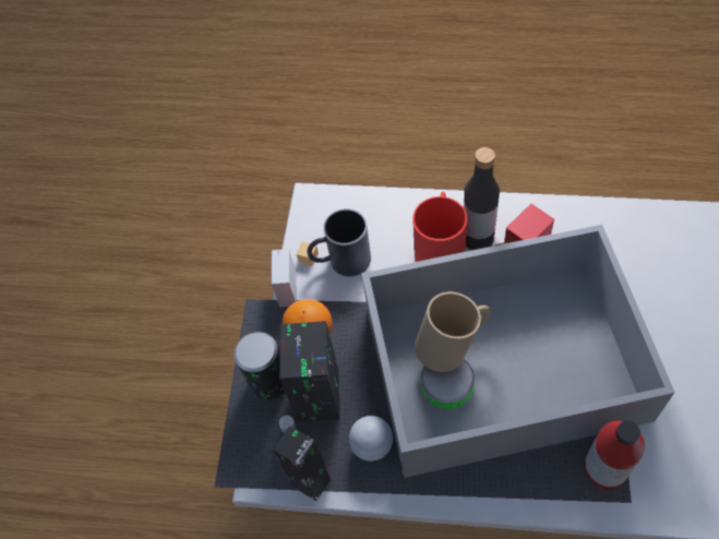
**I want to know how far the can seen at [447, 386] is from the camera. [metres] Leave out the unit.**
1.21

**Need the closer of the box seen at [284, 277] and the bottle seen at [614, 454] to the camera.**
bottle

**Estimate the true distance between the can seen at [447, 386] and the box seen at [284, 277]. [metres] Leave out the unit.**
0.32

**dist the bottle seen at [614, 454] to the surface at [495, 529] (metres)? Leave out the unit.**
0.77

